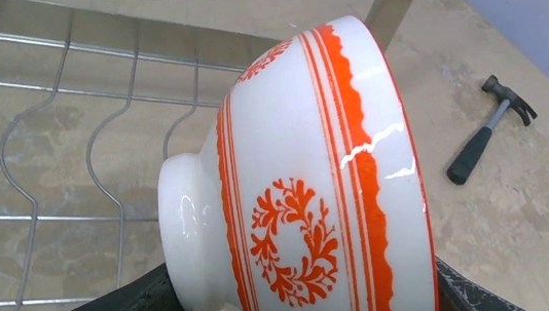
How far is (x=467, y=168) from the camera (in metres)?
0.365

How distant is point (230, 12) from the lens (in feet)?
1.411

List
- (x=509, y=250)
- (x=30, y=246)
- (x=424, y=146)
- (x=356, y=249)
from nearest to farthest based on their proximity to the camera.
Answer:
1. (x=356, y=249)
2. (x=30, y=246)
3. (x=509, y=250)
4. (x=424, y=146)

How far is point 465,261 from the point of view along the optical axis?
0.316 meters

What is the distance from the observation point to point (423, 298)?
8.7cm

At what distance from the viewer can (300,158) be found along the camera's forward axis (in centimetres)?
9.2

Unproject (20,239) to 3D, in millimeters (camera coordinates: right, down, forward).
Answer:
(-138, 47, 258)

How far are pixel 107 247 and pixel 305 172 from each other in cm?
20.8

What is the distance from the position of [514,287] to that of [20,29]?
0.372 m

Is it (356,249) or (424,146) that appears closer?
(356,249)

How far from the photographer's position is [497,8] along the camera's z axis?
1.861ft

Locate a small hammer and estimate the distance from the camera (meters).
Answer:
(490,127), 0.407 meters

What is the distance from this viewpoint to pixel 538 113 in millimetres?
462

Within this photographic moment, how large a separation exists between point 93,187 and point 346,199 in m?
0.237

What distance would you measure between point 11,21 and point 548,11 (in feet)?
1.814

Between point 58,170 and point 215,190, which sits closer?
point 215,190

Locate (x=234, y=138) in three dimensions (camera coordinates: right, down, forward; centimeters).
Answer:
(-0.9, -0.4, 10.4)

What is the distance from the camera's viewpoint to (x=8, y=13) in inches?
10.58
